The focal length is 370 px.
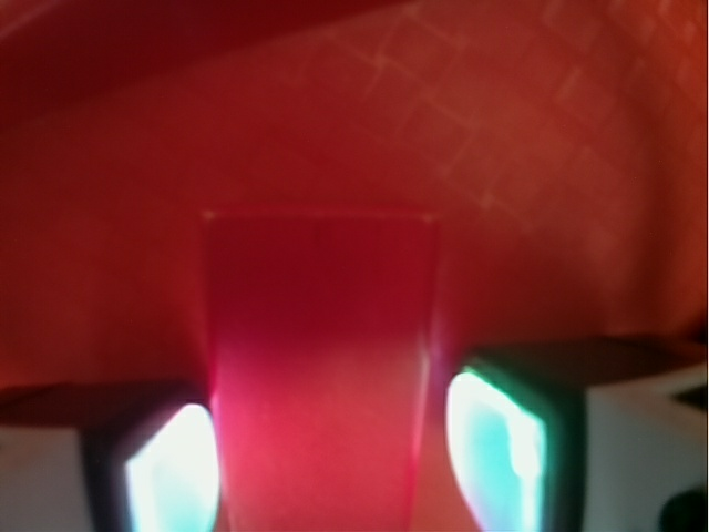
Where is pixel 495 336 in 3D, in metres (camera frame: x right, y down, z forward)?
(0.030, 0.012, 0.068)

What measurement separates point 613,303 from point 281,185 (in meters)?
0.066

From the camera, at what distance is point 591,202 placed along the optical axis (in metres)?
0.068

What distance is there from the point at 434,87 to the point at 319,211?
2.9 cm

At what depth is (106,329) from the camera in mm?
67

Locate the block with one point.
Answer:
[321, 354]

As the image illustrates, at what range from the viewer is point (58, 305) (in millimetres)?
66

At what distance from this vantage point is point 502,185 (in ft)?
0.210

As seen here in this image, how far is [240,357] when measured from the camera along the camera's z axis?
68mm

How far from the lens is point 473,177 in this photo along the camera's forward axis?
0.064 metres

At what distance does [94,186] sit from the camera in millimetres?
62

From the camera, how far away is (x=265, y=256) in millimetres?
65

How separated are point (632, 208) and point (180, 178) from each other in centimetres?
8.6

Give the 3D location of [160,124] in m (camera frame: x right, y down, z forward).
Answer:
(-0.030, -0.025, 0.060)
